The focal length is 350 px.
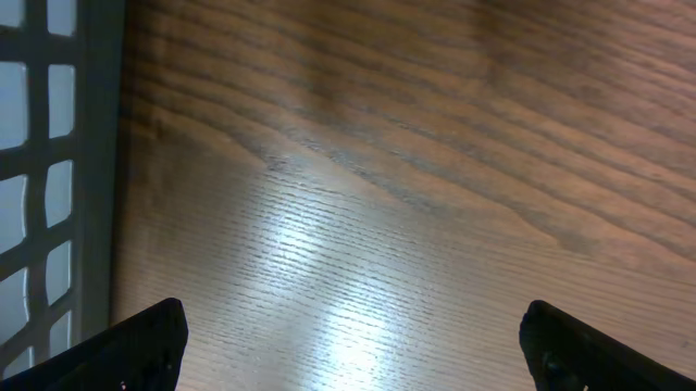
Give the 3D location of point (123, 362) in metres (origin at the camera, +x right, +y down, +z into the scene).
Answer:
(-0.048, 0.035, 0.074)

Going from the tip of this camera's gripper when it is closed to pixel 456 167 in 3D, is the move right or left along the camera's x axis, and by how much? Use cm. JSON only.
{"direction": "right", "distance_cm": 5.4}

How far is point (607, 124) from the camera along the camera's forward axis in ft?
0.56

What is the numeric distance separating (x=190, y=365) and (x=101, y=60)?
184mm

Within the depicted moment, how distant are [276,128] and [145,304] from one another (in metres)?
0.14

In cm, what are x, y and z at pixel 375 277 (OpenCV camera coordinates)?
(1.4, 4.6, 20.0)

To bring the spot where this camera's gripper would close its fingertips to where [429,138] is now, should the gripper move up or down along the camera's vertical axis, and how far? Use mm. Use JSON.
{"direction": "up", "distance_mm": 63}

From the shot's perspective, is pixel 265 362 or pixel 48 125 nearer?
pixel 48 125

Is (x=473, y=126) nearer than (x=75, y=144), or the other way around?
(x=75, y=144)

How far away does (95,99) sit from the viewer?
5.89 inches

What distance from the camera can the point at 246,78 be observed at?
17.3 centimetres

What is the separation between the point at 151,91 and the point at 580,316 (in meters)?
0.26

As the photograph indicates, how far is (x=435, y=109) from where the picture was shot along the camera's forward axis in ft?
0.57

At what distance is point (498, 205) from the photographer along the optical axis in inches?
7.26

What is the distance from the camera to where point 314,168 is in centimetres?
18.4

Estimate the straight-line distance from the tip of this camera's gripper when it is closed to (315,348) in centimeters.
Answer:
13.6

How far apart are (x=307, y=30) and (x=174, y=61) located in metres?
0.07

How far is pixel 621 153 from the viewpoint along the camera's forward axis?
6.83 inches

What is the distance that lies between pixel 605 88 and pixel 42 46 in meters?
0.23

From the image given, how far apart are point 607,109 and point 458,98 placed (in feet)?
0.23

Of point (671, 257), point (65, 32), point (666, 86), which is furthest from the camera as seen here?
point (671, 257)

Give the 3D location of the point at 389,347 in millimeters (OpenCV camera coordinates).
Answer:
(23, 91, 213)

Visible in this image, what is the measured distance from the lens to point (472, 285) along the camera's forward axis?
0.649ft

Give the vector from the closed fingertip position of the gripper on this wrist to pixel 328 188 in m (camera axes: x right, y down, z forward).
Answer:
(-0.011, -0.038, 0.091)

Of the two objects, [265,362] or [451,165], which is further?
[265,362]

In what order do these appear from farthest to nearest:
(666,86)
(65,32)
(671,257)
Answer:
(671,257) → (666,86) → (65,32)

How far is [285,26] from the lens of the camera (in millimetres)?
166
